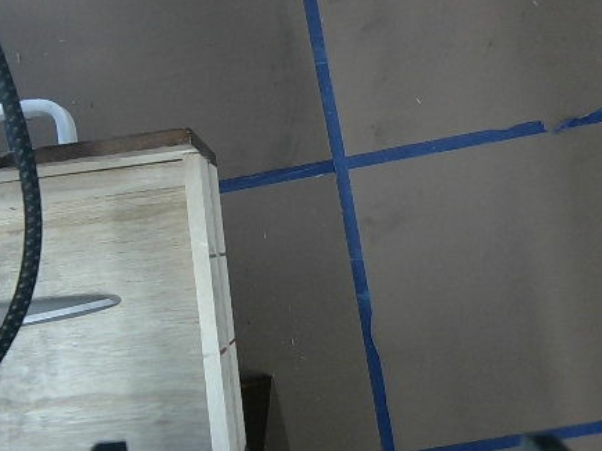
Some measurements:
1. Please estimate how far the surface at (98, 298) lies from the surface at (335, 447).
23.8 cm
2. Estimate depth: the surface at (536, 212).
49.3 cm
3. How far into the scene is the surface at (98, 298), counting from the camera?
38.7 cm
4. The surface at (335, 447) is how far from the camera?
51.5 cm
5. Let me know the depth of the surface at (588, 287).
50.0 cm
